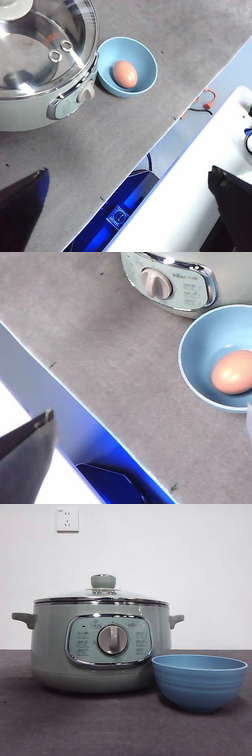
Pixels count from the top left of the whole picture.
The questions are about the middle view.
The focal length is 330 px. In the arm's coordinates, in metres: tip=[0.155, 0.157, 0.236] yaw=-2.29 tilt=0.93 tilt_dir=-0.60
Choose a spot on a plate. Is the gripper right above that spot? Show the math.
Plate: at (208, 337)
Going straight down, the gripper lands at: (186, 501)
Error right in the image ≈ 0.033 m
Error up in the image ≈ 0.163 m
Image right, in the arm's axes = (cos(yaw), sin(yaw)) = (cos(-2.29), sin(-2.29)) = (-0.659, -0.752)
Image up, in the arm's axes = (-sin(yaw), cos(yaw)) = (0.752, -0.659)
Move = error right × image right + error up × image up = 0.033 × (-0.659, -0.752) + 0.163 × (0.752, -0.659) = (0.101, -0.132) m
New position = tip + move = (0.155, 0.157) + (0.101, -0.132) = (0.256, 0.025) m
Length of the move = √(0.101² + (-0.132)²) = 0.166 m
Lined up (within 0.02 m)? 0.166 ≥ 0.02, so no
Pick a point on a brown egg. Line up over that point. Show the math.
Brown egg: at (238, 372)
Going straight down, the gripper lands at: (186, 501)
Error right in the image ≈ 0.060 m
Error up in the image ≈ 0.114 m
Image right, in the arm's axes = (cos(yaw), sin(yaw)) = (cos(-2.29), sin(-2.29)) = (-0.659, -0.752)
Image up, in the arm's axes = (-sin(yaw), cos(yaw)) = (0.752, -0.659)
Move = error right × image right + error up × image up = 0.060 × (-0.659, -0.752) + 0.114 × (0.752, -0.659) = (0.046, -0.120) m
New position = tip + move = (0.155, 0.157) + (0.046, -0.120) = (0.201, 0.037) m
Length of the move = √(0.046² + (-0.120)²) = 0.129 m
Already lined up (within 0.02 m)? 0.129 ≥ 0.02, so no
